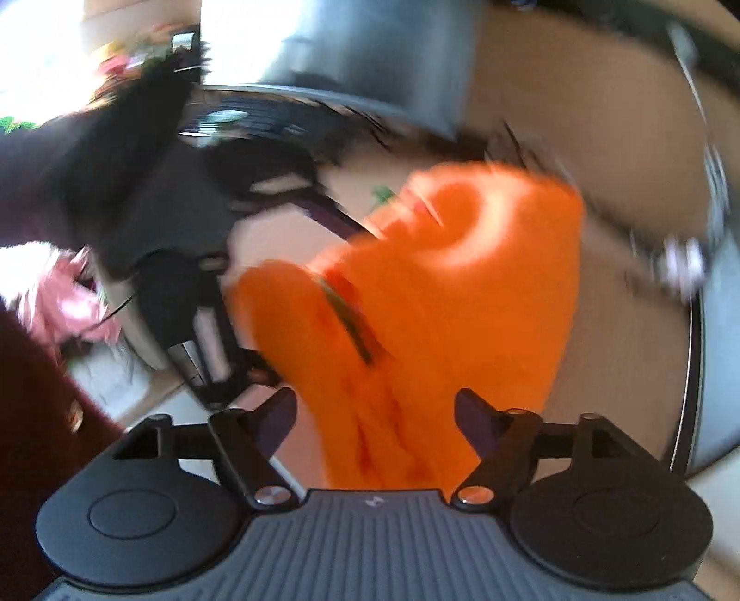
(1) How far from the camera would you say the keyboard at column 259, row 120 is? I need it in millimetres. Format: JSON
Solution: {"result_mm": 521}
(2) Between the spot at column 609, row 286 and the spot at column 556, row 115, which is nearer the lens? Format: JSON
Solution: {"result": "spot at column 609, row 286"}
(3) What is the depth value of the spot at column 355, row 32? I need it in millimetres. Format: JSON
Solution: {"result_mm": 371}
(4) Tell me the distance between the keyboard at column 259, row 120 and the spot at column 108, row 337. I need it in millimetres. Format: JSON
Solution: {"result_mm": 487}
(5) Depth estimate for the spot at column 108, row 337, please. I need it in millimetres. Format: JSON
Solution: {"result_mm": 507}
